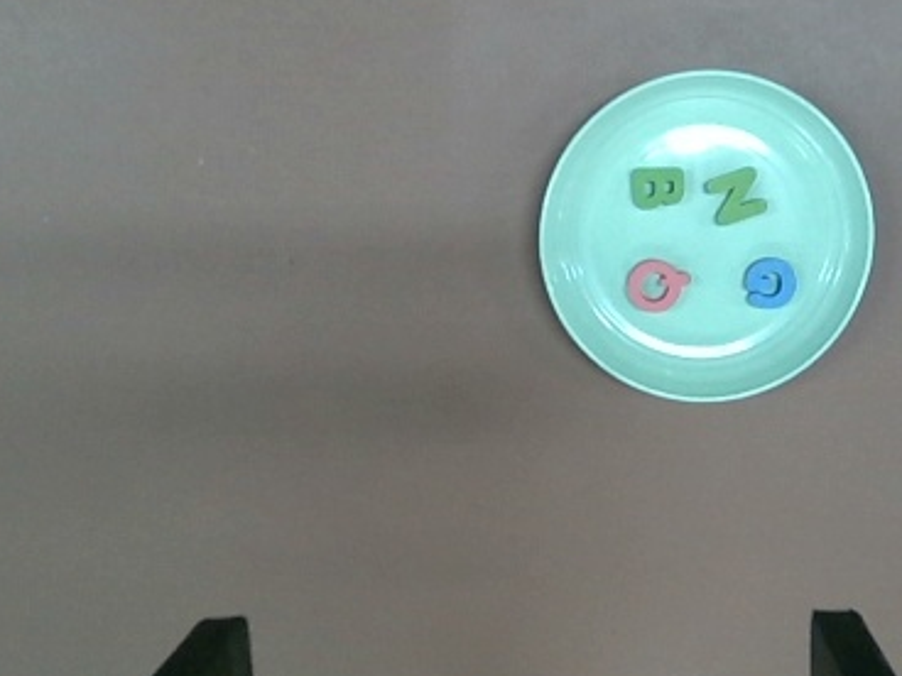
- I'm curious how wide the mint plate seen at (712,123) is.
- 19.8 cm.
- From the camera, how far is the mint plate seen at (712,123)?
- 57.0 cm.
